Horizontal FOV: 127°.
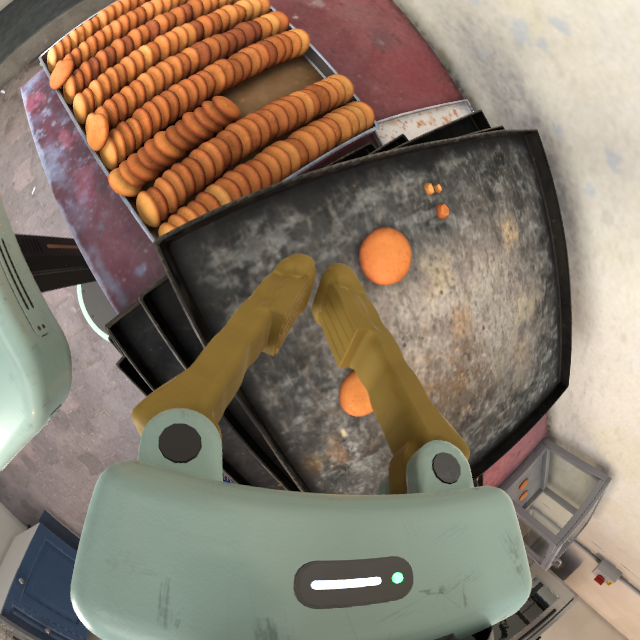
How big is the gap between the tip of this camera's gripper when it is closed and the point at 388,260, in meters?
0.104

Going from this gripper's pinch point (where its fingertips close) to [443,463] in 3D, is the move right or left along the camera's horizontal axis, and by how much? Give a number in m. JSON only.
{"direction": "right", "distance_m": 0.035}

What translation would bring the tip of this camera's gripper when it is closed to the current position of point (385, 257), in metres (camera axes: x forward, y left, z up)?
(0.081, -0.053, 0.032)

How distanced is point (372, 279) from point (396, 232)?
4.3cm

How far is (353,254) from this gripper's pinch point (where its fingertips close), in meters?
0.097

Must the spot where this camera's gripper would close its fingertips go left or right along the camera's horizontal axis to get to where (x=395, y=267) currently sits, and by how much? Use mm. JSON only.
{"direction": "right", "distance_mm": 62}

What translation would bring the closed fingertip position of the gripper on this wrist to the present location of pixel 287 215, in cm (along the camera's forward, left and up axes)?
(6.5, 2.1, 5.9)

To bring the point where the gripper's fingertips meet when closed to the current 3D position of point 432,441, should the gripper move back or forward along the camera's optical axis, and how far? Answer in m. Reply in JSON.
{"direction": "back", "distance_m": 0.066}

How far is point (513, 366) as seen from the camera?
310 millimetres

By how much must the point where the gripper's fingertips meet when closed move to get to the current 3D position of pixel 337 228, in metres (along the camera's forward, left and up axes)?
(0.078, -0.016, 0.053)

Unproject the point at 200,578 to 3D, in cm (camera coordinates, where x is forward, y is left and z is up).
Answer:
(2.5, 1.6, -3.5)

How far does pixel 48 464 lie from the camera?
928mm

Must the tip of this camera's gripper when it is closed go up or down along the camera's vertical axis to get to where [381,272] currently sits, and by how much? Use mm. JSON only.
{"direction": "up", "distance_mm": 20}

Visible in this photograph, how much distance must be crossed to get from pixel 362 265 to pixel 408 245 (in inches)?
1.73

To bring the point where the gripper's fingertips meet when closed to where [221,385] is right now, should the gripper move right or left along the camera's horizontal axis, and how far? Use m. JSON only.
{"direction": "left", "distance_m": 0.023}

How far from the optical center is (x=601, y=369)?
410 mm

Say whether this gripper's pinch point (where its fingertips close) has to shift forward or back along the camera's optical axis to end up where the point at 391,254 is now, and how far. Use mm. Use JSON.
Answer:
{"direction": "forward", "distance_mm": 82}

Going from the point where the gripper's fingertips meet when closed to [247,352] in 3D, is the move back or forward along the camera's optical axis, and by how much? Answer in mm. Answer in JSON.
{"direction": "back", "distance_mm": 50}

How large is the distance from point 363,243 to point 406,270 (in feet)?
0.141

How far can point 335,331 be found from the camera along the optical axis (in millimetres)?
114
